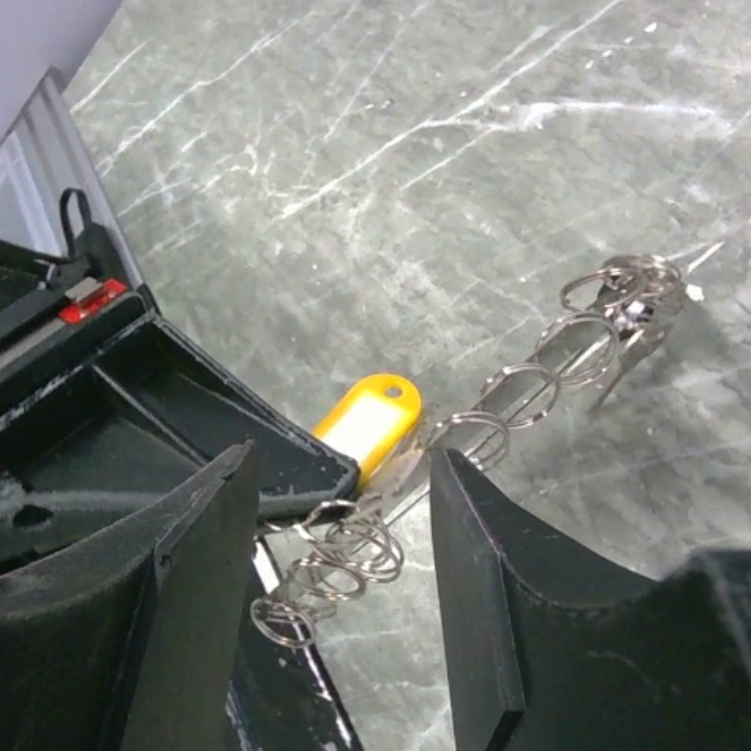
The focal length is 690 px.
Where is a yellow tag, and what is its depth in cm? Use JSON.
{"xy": [370, 419], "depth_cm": 20.2}
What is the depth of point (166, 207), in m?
0.50
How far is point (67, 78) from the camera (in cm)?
62.1
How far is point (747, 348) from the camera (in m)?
0.27
